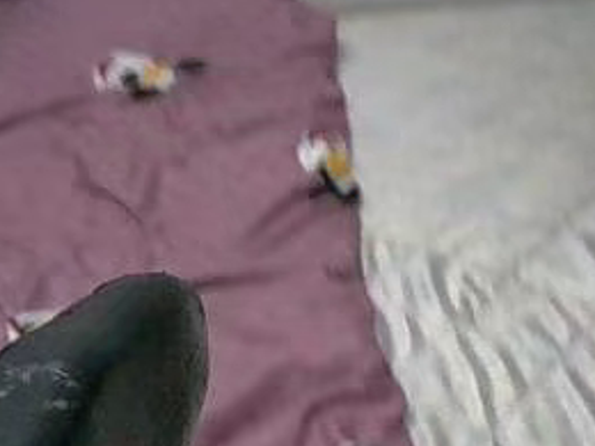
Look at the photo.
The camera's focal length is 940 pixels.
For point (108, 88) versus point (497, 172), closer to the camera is point (497, 172).
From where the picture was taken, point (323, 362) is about 25 inches away.
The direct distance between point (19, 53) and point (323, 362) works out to 27 inches.
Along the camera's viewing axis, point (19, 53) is 46 inches out.
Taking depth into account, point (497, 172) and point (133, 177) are 14 inches apart.
